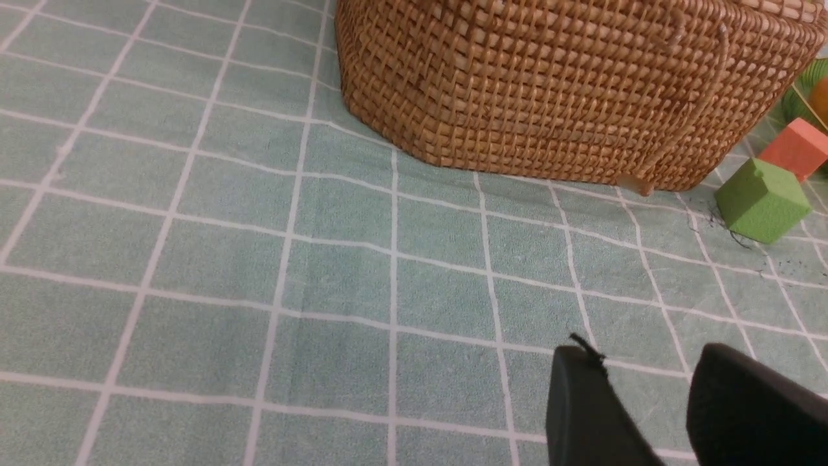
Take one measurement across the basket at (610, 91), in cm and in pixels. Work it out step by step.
True size ≈ 24.4 cm
Edges: (343, 97), (778, 97)
Size in the image = 778 − 343 = 435 px
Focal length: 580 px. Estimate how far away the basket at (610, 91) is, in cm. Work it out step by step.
Depth = focal length × true size ÷ size in the image = 580 × 24.4 ÷ 435 = 32.5 cm
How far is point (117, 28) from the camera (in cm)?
31.6
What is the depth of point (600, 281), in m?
0.301
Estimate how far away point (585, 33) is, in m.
0.274
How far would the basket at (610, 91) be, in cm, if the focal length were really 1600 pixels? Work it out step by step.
Depth = focal length × true size ÷ size in the image = 1600 × 24.4 ÷ 435 = 89.7 cm
